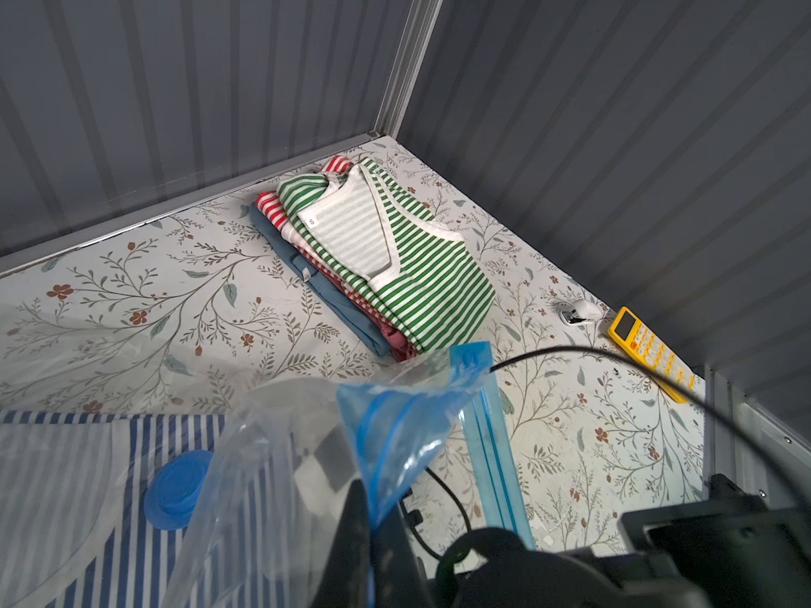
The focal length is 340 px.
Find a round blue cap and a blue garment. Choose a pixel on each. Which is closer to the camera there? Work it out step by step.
Round blue cap: at (171, 492), depth: about 25.4 cm
Blue garment: at (336, 300), depth: about 40.9 cm
Compare the depths: 25.4 < 40.9
Closer: round blue cap
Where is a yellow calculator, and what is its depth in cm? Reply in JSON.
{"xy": [630, 334], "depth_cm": 54.0}
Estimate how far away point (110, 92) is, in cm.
33.8
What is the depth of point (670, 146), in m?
0.486
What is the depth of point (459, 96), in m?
0.634
